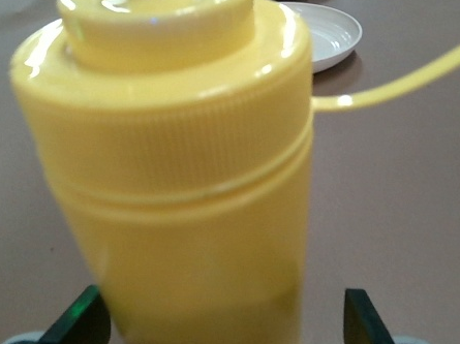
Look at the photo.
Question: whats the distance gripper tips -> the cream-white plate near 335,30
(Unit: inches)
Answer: 15.8 inches

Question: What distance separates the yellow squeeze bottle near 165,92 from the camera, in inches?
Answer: 3.2 inches

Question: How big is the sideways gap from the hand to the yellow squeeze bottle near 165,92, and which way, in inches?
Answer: 0.3 inches to the left

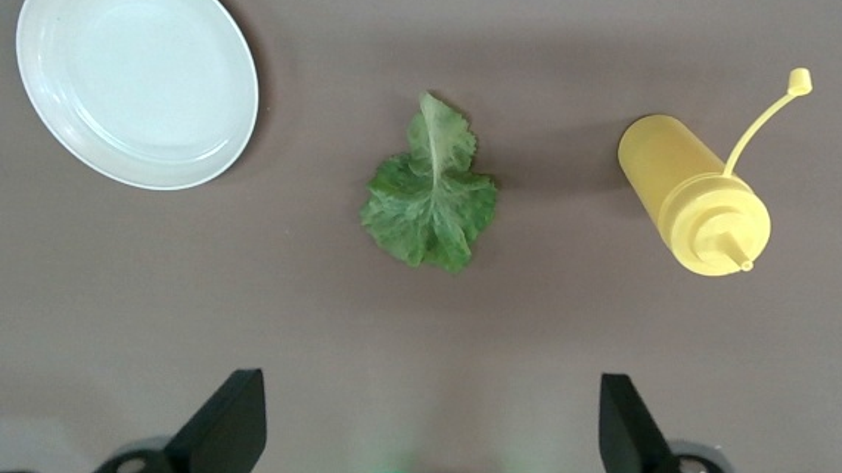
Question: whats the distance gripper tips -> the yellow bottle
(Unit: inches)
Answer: 9.4 inches

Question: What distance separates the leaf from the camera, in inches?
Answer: 20.3 inches

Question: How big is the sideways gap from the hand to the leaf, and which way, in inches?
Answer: 1.1 inches to the left

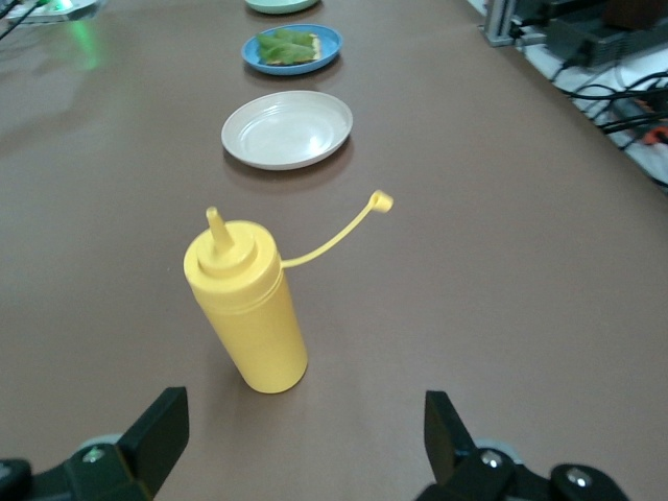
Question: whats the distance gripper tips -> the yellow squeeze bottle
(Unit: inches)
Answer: 4.3 inches

